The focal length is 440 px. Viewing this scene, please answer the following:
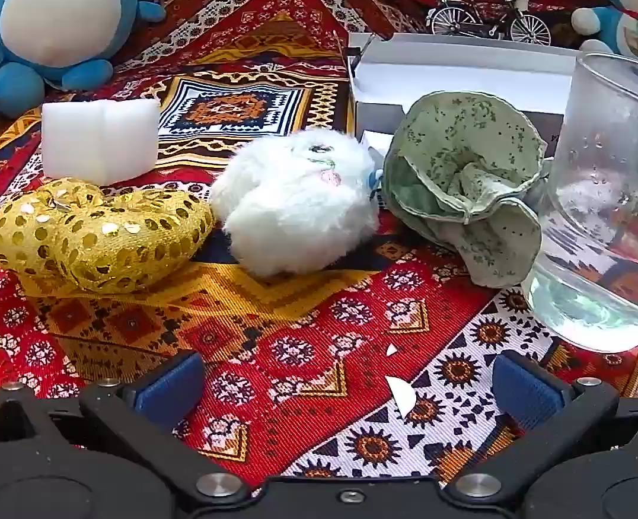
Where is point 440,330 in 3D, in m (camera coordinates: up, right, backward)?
(-0.028, 0.047, -0.167)

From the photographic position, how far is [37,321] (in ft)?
0.571

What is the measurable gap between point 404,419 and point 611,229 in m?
0.095

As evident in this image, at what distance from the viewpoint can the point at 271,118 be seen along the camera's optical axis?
322 mm

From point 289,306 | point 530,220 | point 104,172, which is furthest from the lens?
point 104,172

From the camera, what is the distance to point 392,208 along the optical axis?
203 millimetres

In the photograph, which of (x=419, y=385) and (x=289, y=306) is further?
(x=289, y=306)

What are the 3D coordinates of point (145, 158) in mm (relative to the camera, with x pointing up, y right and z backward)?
(62, -109, -256)

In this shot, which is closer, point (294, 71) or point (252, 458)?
point (252, 458)

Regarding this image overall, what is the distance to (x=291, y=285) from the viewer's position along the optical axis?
188mm

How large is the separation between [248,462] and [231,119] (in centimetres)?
26.2

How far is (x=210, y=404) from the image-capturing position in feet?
0.476

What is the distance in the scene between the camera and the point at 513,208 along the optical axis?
16.1cm

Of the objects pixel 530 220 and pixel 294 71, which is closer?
pixel 530 220

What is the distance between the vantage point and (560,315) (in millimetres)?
154

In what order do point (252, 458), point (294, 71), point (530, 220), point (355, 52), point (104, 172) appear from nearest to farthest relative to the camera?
1. point (252, 458)
2. point (530, 220)
3. point (104, 172)
4. point (355, 52)
5. point (294, 71)

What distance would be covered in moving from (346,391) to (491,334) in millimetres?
62

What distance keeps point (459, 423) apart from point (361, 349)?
0.149 ft

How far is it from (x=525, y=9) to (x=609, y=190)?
528 millimetres

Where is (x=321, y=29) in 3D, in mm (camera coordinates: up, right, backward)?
(290, -1, -507)

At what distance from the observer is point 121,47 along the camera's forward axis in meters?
0.480

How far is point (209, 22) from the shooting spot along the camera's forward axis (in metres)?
0.503

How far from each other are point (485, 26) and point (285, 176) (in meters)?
0.472
